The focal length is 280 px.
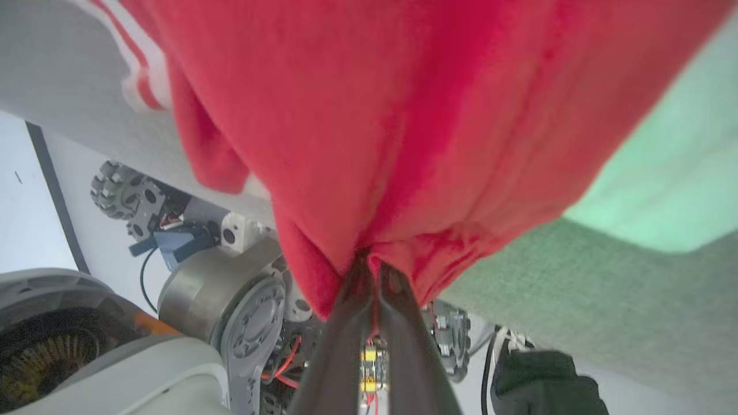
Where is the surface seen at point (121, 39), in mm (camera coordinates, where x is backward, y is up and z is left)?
(-116, 72, 106)

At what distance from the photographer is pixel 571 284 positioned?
0.103m

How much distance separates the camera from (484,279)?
118mm

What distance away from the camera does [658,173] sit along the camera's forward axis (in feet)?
0.240

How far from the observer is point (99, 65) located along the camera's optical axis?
0.433ft

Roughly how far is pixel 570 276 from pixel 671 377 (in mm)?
64

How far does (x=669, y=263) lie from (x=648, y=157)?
39mm

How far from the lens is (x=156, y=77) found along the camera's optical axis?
0.121 metres

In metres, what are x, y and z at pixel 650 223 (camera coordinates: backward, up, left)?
(-0.081, -0.005, -0.084)

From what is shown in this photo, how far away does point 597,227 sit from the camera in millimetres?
88

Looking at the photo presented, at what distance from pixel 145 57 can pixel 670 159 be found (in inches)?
7.36

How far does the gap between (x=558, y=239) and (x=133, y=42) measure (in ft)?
0.602

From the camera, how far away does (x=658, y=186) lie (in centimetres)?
7.5

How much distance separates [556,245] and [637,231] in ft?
0.074

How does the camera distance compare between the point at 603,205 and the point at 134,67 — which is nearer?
the point at 603,205

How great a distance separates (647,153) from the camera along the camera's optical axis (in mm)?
71

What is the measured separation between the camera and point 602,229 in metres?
0.088

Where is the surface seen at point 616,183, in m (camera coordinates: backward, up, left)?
(-0.077, 0.006, -0.069)

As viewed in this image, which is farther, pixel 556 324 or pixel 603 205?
pixel 556 324
